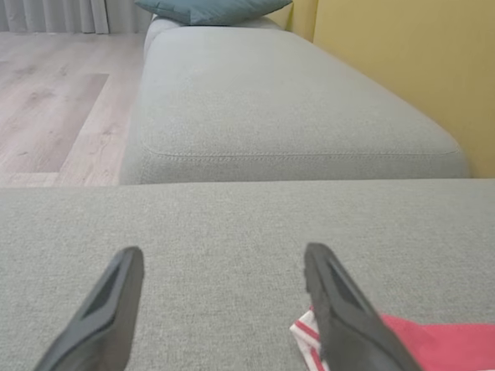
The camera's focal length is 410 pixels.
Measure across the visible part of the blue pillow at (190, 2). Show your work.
Physical size ~ 65.8 cm
Edges: (135, 2), (291, 2)
Size in pixels = 291 - 135 = 156 px
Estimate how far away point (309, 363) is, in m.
0.233
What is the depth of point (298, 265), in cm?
30.8
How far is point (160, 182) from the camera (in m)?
0.597
